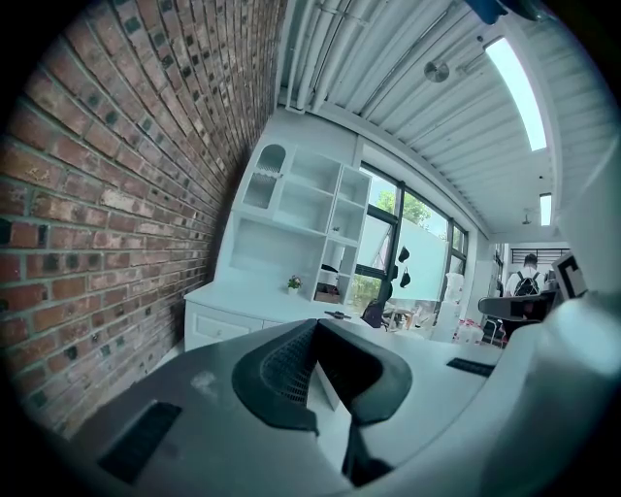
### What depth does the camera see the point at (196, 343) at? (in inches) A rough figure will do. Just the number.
21

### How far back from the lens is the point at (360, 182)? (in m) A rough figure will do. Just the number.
1.26

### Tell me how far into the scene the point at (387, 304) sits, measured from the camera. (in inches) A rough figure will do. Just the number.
79

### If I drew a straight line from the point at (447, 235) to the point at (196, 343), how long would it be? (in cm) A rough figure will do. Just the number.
403

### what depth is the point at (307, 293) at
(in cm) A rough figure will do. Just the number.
117

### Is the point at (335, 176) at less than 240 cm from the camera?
yes

